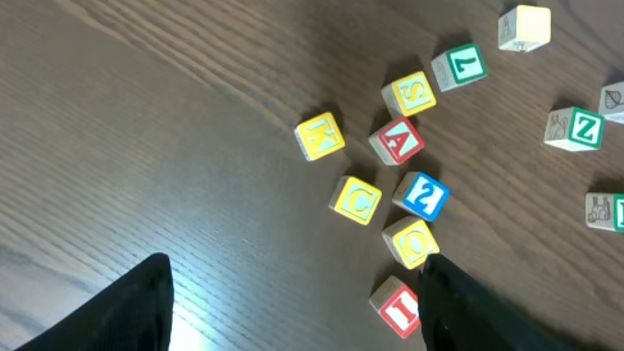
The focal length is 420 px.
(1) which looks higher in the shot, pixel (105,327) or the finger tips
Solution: The finger tips.
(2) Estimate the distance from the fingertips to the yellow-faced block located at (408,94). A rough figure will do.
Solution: Approx. 0.27 metres.
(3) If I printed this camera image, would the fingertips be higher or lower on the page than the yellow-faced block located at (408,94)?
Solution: Lower.
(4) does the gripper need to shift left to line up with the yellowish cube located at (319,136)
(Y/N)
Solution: N.
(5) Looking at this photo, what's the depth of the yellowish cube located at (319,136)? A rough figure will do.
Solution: Approx. 0.33 metres.
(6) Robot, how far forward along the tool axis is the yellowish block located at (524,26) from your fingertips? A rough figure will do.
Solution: Approx. 0.29 metres.
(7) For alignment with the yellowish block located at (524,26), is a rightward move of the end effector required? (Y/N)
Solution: Y.
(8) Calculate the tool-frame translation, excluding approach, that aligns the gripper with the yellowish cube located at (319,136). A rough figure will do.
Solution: Right 0.02 metres / down 0.08 metres.
